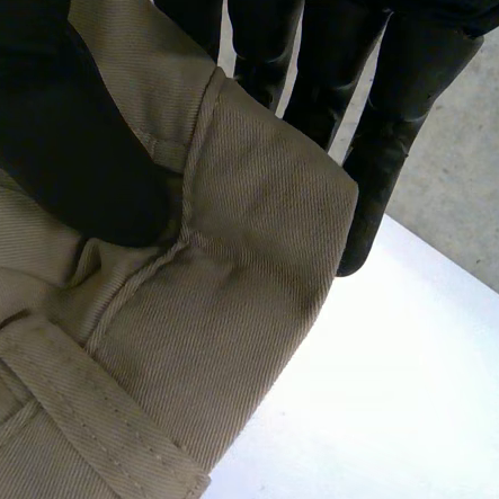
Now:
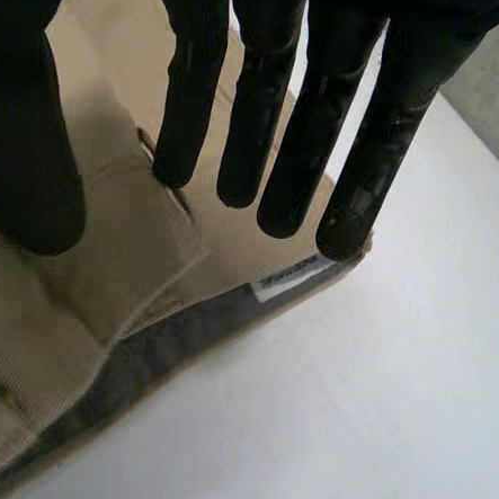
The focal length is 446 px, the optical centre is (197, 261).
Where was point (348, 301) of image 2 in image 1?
[293, 431]
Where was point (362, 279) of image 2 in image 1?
[297, 387]
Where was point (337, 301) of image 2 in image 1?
[280, 440]
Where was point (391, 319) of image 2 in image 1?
[352, 430]
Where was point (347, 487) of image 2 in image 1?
out of view
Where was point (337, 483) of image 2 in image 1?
out of view
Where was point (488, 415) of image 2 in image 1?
out of view
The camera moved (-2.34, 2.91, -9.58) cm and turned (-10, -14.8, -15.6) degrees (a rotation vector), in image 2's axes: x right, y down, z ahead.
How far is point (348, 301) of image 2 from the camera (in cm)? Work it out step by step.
Match in image 1: (293, 431)
Lens distortion: small
With the camera's turn undone = (293, 431) rotated by (10, 14.8, 15.6) degrees = (371, 392)
Shift in y = 392 - 301 = 91 px
Pixels from centre = 392 - 261 = 131 px
Depth = (focal length * move down - pixels from centre * move ahead) / shift = (446 * 2.91 - 131 * (-9.58)) / 91 = (1297.86 - (-1254.98)) / 91 = 2552.84 / 91 = 28.1 cm
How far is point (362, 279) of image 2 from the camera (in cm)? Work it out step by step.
Match in image 1: (297, 387)
Lens distortion: small
With the camera's turn undone = (297, 387) rotated by (10, 14.8, 15.6) degrees = (390, 353)
Shift in y = 353 - 279 = 74 px
Pixels from centre = 353 - 261 = 92 px
Depth = (focal length * move down - pixels from centre * move ahead) / shift = (446 * 2.91 - 92 * (-9.58)) / 74 = (1297.86 - (-881.36)) / 74 = 2179.22 / 74 = 29.4 cm
